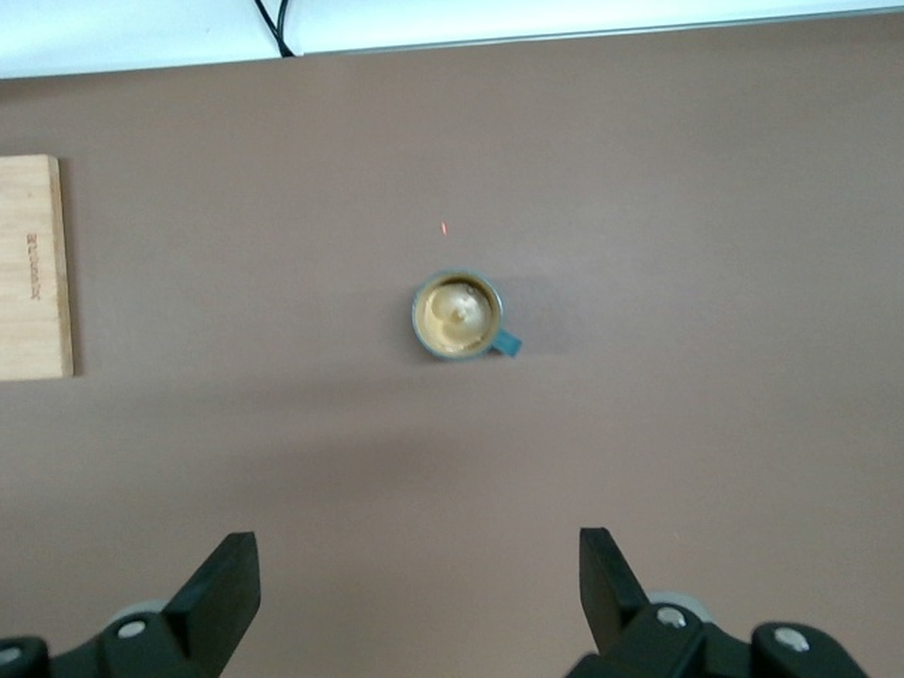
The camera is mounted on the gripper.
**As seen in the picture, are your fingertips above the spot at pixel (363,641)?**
yes

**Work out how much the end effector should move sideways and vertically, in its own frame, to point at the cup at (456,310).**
right 0.6 inches, up 1.7 inches

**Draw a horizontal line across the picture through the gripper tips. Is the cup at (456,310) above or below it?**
above

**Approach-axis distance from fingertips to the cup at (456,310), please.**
16.9 inches

